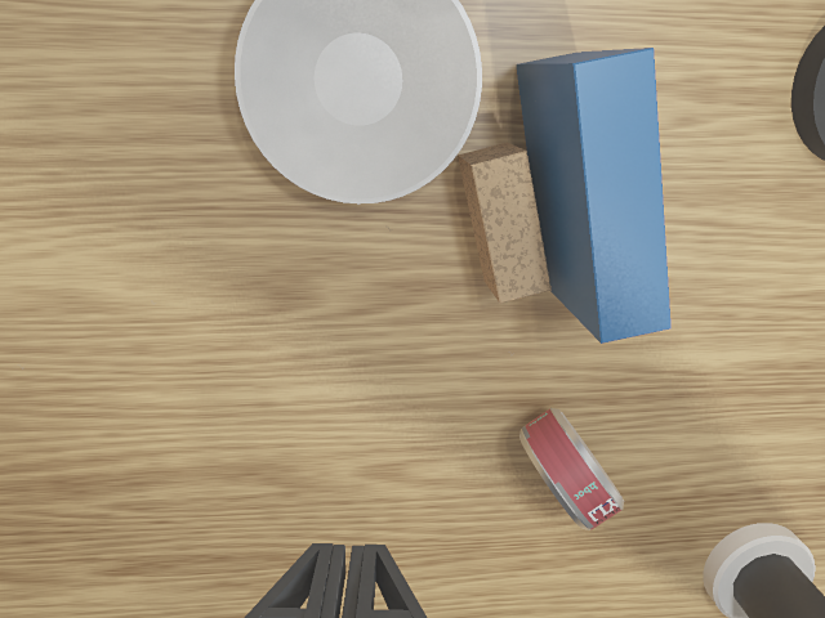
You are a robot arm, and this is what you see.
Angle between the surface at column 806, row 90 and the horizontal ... 90°
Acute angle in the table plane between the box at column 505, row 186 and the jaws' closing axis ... 75°
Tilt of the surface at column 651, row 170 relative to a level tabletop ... 0°
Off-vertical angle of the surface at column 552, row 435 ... 19°
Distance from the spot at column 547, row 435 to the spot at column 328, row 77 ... 28 cm
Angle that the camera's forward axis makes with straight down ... 20°
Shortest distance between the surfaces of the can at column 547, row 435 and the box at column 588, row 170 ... 8 cm
